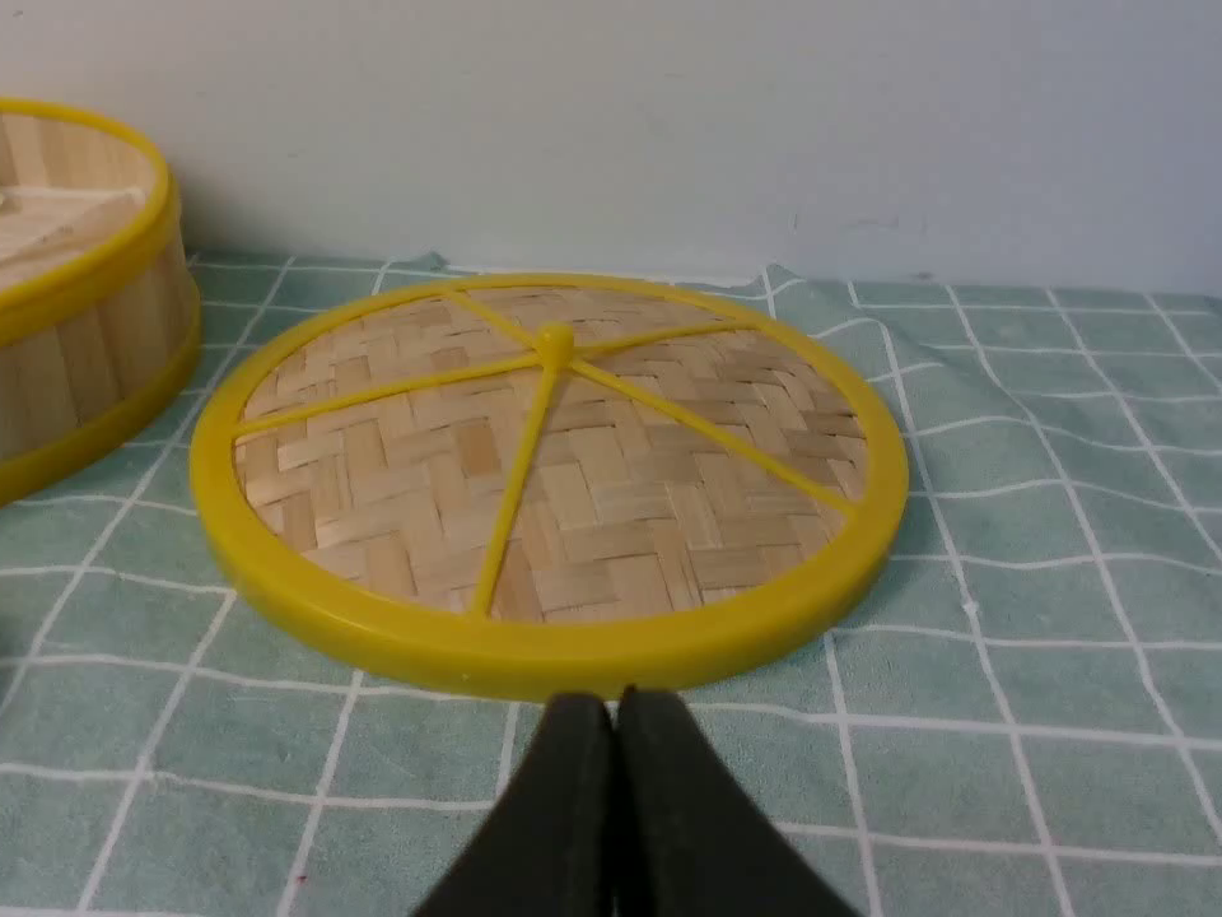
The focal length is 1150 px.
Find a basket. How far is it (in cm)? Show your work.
Location: (549, 475)
Edges: (192, 487), (906, 487)
Size in the image = 906 - 192 = 714 px
Actual size: about 22.2 cm
Distance = focal length * actual size / size in the image = 1150 * 22.2 / 714 = 35.8 cm
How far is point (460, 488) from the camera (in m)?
0.348
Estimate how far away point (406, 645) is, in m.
0.298
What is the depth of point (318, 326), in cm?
43.9
